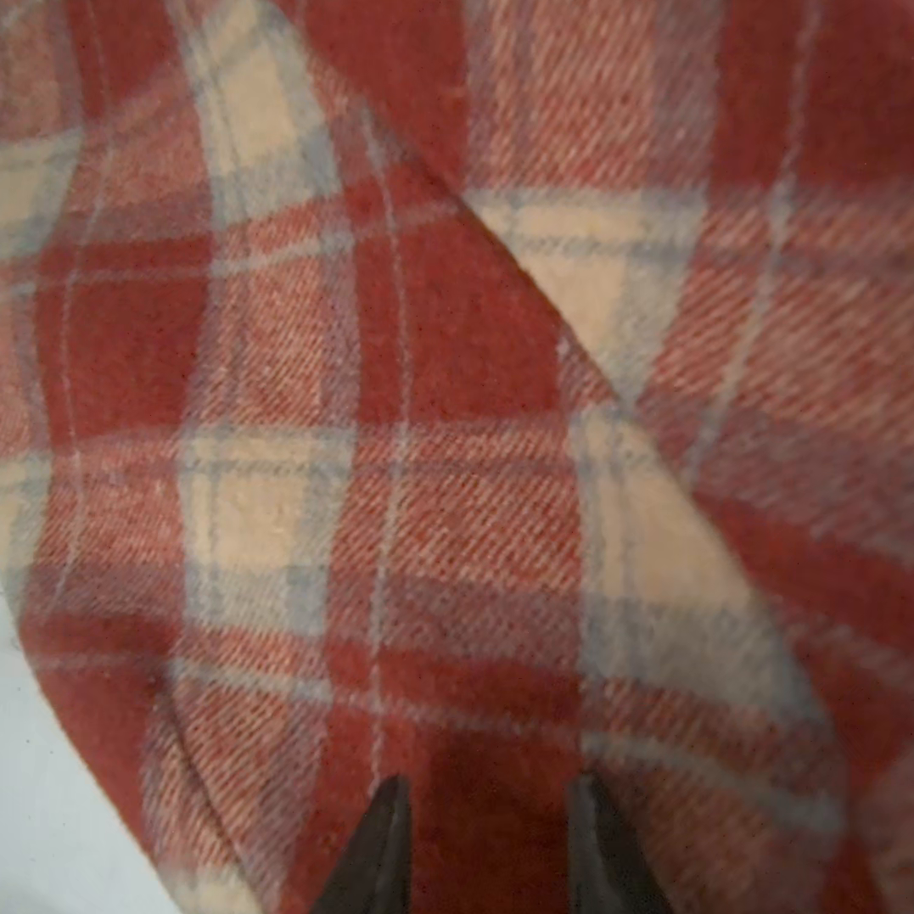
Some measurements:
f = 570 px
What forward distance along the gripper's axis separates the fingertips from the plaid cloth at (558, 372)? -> 36 millimeters ahead.
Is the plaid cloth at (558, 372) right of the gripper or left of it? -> Right, as far as I can tell.
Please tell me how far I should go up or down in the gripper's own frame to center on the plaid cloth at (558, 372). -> Shift 59 millimeters up.
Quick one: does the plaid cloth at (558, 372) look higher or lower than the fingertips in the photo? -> In the photo, the plaid cloth at (558, 372) appears higher than the fingertips.
